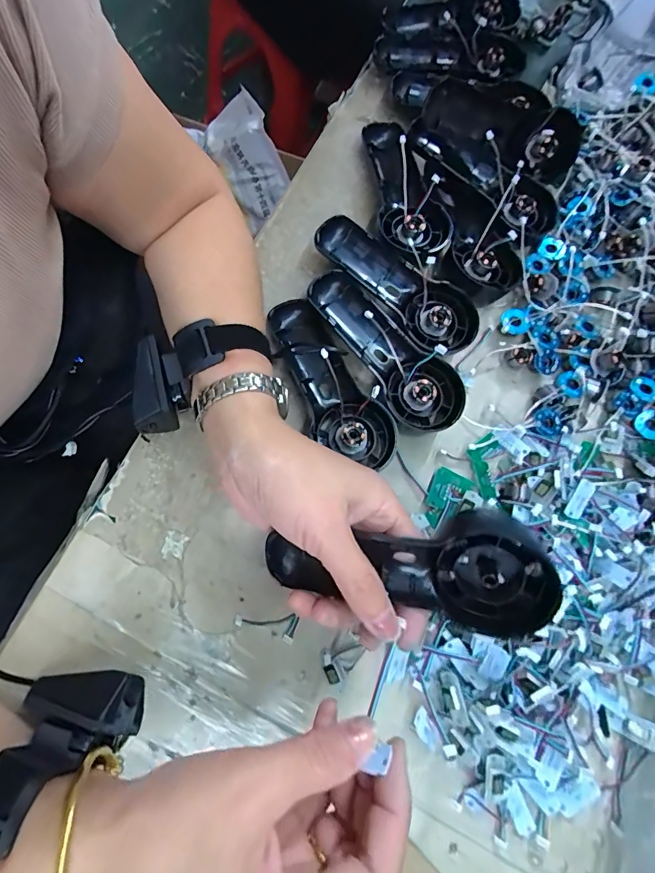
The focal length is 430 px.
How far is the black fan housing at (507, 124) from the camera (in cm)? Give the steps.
Opposite edges: (424, 101), (576, 157)
True size ~ 14.3 cm
Size in the image = sqrt((576 - 424)**2 + (157 - 101)**2) = 162 px
Depth = focal length * true size / size in the image = 430 * 14.3 / 162 = 38.0 cm
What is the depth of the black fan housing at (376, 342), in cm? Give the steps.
Opposite edges: (332, 271), (447, 428)
True size ~ 15.7 cm
Size in the image = sqrt((447 - 332)**2 + (428 - 271)**2) = 195 px
Depth = focal length * true size / size in the image = 430 * 15.7 / 195 = 34.6 cm
